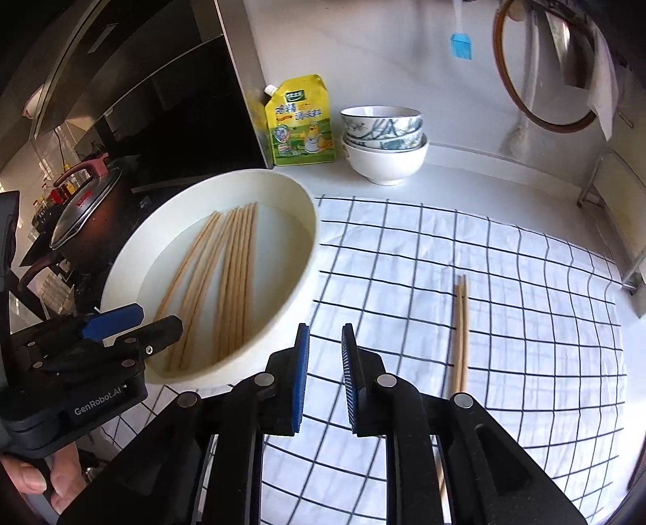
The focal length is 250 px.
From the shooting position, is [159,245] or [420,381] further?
[159,245]

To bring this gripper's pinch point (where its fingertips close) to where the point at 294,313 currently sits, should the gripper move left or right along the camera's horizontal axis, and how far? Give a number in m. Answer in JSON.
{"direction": "left", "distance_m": 0.024}

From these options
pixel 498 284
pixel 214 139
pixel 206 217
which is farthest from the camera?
pixel 214 139

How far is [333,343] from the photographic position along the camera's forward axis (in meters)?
0.234

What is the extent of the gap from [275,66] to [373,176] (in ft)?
0.939

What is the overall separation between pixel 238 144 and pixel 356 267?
33.5 cm

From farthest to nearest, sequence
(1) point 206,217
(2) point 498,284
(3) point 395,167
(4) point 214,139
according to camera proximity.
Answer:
(4) point 214,139 → (1) point 206,217 → (3) point 395,167 → (2) point 498,284

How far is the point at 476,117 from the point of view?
30.0 centimetres

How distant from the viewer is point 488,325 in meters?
0.215

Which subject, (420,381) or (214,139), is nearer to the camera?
(420,381)

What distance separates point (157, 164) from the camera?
0.488m

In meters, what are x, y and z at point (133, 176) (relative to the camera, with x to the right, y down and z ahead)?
(-0.586, -0.303, 0.548)

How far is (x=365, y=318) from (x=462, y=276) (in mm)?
125

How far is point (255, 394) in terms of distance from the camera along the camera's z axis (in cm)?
6.9

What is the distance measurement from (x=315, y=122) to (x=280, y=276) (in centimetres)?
30.6

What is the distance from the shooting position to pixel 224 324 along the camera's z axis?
0.232 meters

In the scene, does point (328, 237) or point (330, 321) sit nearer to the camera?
point (330, 321)

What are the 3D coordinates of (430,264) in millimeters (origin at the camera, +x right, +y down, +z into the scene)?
(123, -13, 270)

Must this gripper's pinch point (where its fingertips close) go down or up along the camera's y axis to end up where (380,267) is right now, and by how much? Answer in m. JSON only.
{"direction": "up", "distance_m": 0.045}

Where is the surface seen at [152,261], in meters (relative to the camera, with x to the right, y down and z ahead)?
(-0.262, -0.021, 0.312)

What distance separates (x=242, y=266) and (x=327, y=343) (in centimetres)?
12.8

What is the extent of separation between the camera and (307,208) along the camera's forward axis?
0.265m

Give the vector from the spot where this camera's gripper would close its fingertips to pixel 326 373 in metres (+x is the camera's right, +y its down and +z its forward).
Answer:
(0.000, 0.054, 0.088)

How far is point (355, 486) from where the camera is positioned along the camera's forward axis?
0.150 meters

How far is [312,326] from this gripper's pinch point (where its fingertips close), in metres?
0.120

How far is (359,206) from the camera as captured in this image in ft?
1.064

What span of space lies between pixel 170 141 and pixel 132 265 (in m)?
0.332
